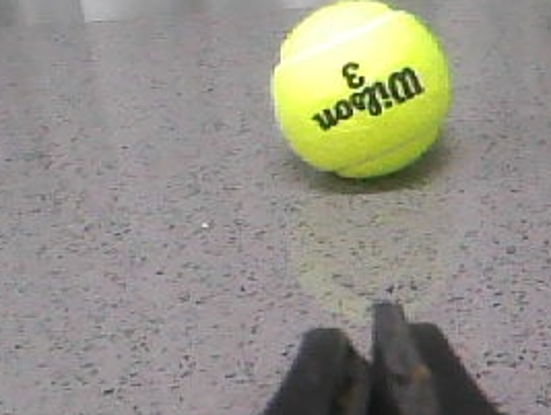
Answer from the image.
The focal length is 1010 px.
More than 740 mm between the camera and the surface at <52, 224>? no
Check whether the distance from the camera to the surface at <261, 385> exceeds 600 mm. no
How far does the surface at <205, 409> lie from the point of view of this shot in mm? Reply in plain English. Close to 266 mm.
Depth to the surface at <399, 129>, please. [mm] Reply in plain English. Roughly 359 mm from the viewpoint.
